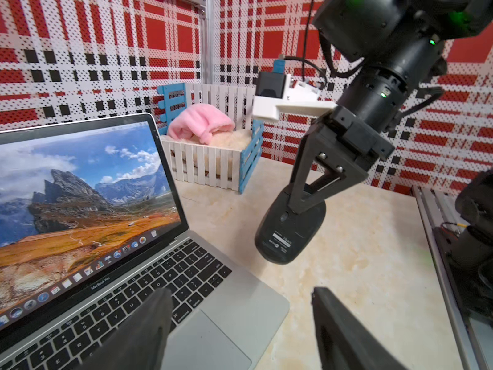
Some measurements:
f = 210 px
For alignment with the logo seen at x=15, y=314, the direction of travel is left.
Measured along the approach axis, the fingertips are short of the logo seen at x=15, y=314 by 7.8 centimeters.
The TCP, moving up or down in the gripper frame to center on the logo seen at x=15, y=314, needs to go 13.1 centimeters down.
